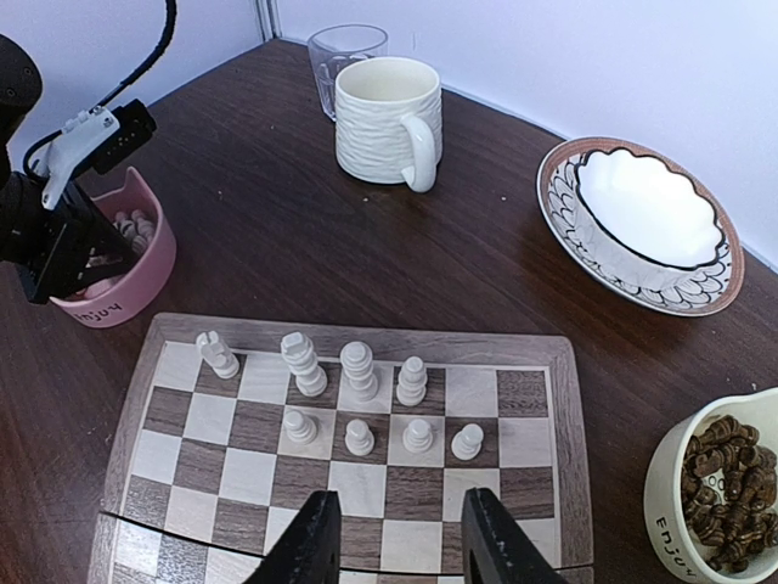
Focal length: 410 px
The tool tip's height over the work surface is 14.3cm.
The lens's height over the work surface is 25.0cm.
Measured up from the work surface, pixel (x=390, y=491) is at 2.5cm.
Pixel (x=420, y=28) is 6.0cm above the work surface.
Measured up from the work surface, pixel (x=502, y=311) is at 0.0cm.
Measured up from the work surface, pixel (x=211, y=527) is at 2.5cm.
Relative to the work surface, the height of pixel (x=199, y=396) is 2.5cm.
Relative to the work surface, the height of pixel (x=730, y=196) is 3.1cm.
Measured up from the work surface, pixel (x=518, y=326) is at 0.0cm.
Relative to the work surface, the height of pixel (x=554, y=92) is 3.9cm.
